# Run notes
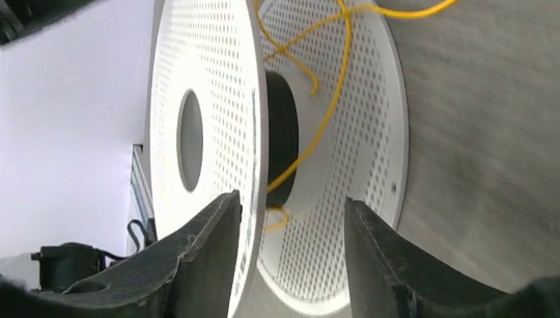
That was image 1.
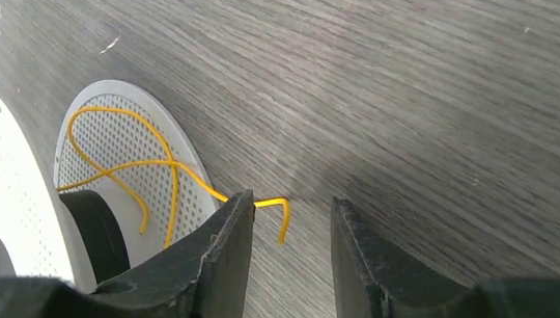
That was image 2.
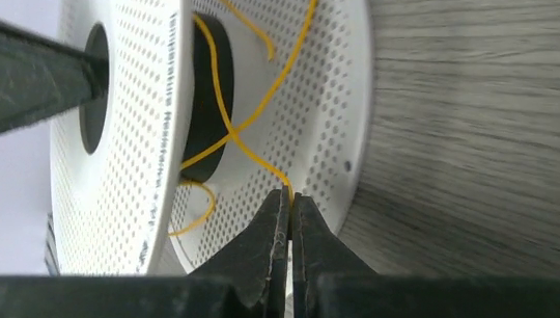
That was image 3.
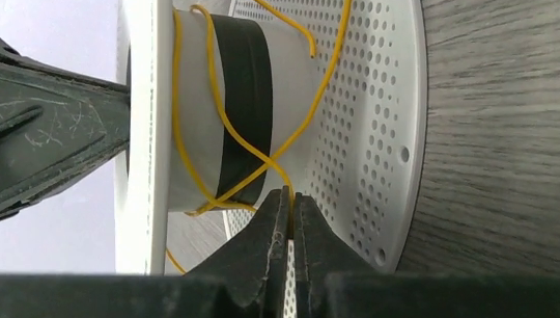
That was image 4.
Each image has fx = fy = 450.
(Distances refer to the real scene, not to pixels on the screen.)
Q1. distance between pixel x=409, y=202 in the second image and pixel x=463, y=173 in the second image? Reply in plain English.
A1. From pixel x=409, y=202 in the second image to pixel x=463, y=173 in the second image it is 2.0 cm.

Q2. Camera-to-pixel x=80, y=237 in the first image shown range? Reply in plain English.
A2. The distance from the camera to pixel x=80, y=237 in the first image shown is 87.2 cm.

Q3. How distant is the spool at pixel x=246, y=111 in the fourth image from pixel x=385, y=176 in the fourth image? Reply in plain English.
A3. Pixel x=385, y=176 in the fourth image and the spool at pixel x=246, y=111 in the fourth image sit about 5.1 cm from each other.

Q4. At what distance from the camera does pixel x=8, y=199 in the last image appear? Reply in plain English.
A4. Looking through the camera, pixel x=8, y=199 in the last image is about 16.3 cm away.

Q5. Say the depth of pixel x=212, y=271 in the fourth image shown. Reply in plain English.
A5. The camera sees pixel x=212, y=271 in the fourth image shown at a depth of 8.4 cm.

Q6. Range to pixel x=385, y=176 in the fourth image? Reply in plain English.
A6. Seen from the camera, pixel x=385, y=176 in the fourth image lies at a depth of 12.6 cm.

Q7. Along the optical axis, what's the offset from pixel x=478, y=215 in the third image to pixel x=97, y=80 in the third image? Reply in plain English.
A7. Seen from the camera, pixel x=97, y=80 in the third image lies further off than pixel x=478, y=215 in the third image by about 6.4 cm.

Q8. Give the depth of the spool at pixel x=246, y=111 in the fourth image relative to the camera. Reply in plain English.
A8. The spool at pixel x=246, y=111 in the fourth image appears at a camera distance of 14.8 cm.

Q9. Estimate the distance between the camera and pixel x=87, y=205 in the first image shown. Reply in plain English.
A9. Pixel x=87, y=205 in the first image shown sits 84.7 cm from the camera.

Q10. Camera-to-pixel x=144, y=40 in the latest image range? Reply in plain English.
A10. Along the camera's viewing axis, pixel x=144, y=40 in the latest image is 9.7 cm out.

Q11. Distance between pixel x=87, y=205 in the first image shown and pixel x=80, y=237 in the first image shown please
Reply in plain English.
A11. The actual distance between pixel x=87, y=205 in the first image shown and pixel x=80, y=237 in the first image shown is close to 7.3 cm.

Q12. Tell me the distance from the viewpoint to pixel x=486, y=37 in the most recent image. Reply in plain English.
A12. Pixel x=486, y=37 in the most recent image has a depth from the camera of 9.4 cm.

